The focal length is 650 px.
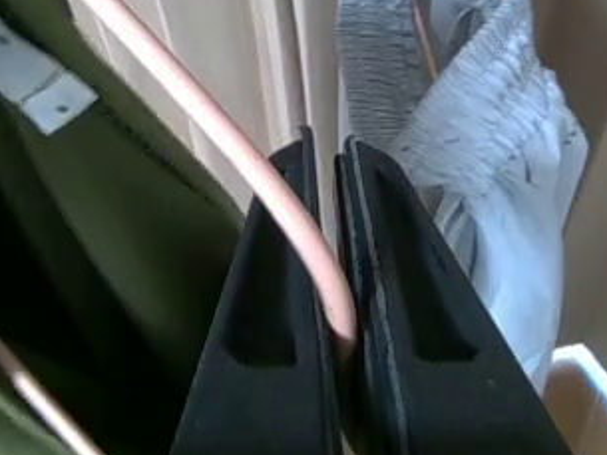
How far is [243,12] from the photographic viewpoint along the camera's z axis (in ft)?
2.630

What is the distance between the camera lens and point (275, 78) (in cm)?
88.3

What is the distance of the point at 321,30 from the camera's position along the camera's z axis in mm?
796

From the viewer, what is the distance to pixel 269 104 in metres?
0.939

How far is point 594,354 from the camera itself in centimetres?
115.9

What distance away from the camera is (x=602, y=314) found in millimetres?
1054

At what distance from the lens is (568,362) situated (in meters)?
1.174

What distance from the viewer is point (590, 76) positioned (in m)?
0.676

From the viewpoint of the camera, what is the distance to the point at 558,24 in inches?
25.12
